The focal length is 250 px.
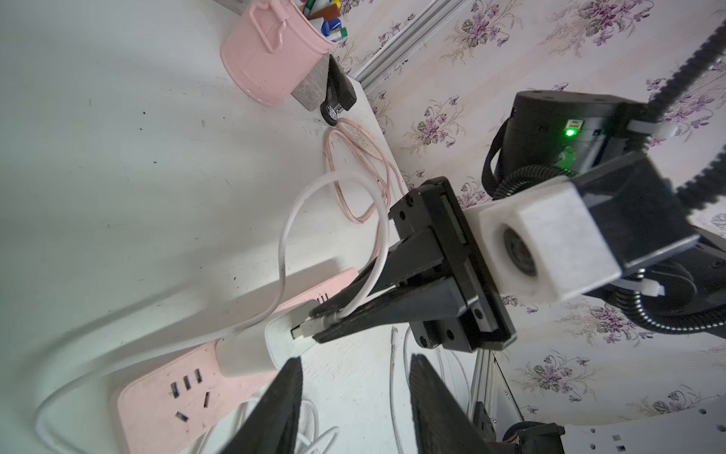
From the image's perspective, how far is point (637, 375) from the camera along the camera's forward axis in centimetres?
55.9

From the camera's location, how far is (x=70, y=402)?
0.133 m

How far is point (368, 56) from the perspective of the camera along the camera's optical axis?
67.1 centimetres

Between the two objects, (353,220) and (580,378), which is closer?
(353,220)

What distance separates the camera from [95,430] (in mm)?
136

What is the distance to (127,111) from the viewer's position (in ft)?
0.678

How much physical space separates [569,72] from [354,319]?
0.686 m

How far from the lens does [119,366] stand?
0.151m

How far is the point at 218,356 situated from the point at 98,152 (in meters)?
0.160

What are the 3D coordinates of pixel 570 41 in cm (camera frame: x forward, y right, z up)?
(52.3, 43.5, 35.0)

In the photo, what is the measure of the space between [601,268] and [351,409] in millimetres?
271

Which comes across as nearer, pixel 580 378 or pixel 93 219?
pixel 93 219

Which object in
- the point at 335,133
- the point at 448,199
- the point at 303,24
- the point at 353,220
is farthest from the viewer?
the point at 335,133

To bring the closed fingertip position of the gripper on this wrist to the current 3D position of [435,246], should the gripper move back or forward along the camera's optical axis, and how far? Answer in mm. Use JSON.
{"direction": "forward", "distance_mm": 51}

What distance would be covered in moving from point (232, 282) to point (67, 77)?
0.598 ft

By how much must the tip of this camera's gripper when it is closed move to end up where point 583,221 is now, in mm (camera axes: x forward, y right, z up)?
(-20, 67, 51)

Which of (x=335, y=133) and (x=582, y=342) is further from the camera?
(x=582, y=342)

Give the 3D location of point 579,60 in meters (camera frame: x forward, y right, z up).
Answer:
(0.521, 0.452, 0.314)

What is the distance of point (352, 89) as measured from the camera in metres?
0.456

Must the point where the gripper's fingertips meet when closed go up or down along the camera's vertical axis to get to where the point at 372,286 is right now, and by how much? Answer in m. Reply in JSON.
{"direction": "up", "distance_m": 0.019}

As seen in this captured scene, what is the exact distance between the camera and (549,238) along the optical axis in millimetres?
78

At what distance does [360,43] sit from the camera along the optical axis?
614 millimetres

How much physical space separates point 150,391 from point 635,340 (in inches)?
33.00

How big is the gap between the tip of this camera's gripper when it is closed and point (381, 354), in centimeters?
26.9

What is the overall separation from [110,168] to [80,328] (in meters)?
0.103

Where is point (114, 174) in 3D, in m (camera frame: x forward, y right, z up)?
(0.184, -0.177, 0.033)

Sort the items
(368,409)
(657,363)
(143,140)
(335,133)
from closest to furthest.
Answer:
(143,140) → (368,409) → (335,133) → (657,363)
